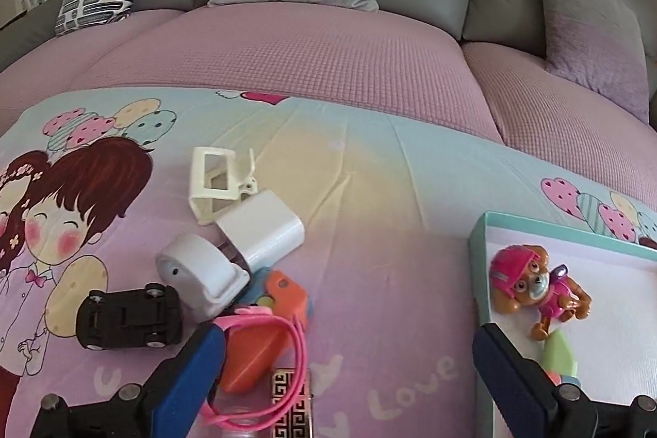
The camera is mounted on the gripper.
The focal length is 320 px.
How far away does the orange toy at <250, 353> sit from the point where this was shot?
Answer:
The estimated depth of the orange toy at <250, 353> from the camera is 14.6 cm.
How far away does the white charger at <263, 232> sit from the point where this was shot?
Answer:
The estimated depth of the white charger at <263, 232> from the camera is 18.1 cm.
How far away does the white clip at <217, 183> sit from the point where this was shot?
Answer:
The estimated depth of the white clip at <217, 183> from the camera is 19.9 cm.
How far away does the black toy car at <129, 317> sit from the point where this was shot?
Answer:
The estimated depth of the black toy car at <129, 317> from the camera is 13.9 cm.
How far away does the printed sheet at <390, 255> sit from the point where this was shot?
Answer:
The estimated depth of the printed sheet at <390, 255> from the camera is 20.8 cm.
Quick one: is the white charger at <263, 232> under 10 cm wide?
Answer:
yep
